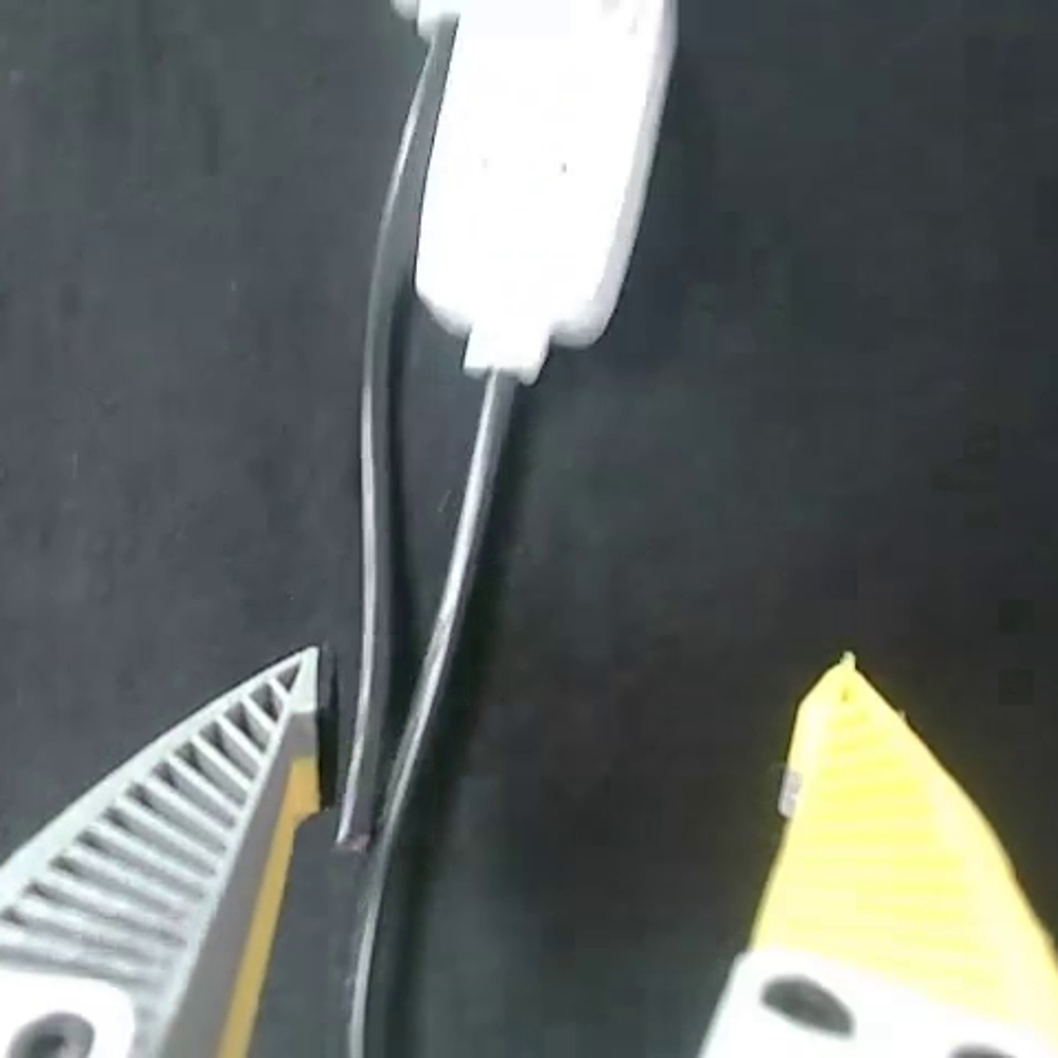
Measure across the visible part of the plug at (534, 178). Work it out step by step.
Physical size ~ 3.0 cm
Endpoints: (433, 158), (643, 200)
Size in pixels = sqrt((643 - 433)**2 + (200 - 158)**2) = 214 px
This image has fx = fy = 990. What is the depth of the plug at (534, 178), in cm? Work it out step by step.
Depth = focal length * physical size / size in pixels = 990 * 3.0 / 214 = 13.9 cm
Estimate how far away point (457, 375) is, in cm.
15.6
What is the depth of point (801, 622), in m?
0.136
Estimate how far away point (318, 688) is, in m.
0.119
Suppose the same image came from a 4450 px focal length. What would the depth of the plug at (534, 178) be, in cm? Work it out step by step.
Depth = focal length * physical size / size in pixels = 4450 * 3.0 / 214 = 62.4 cm
